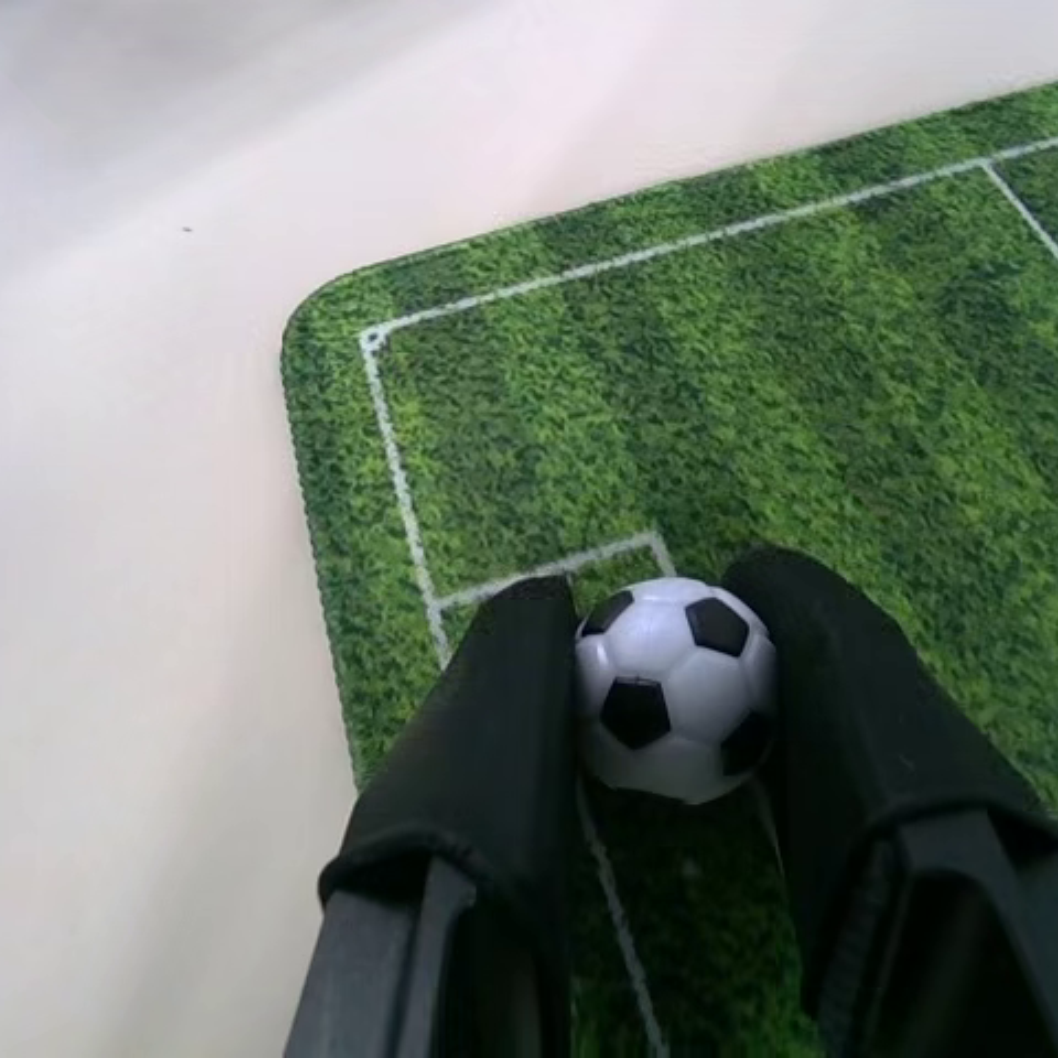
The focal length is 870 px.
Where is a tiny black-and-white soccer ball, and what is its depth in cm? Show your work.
Location: (671, 686)
Endpoints: (676, 578), (676, 799)
Apparent size = 799 - 578 = 221 px
Physical size ≈ 2.1 cm
Distance from the camera = focal length · physical size / apparent size = 870 · 2.1 / 221 = 8.3 cm
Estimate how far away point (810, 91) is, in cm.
15.6
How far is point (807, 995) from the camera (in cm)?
6.8
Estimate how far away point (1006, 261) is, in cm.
13.2
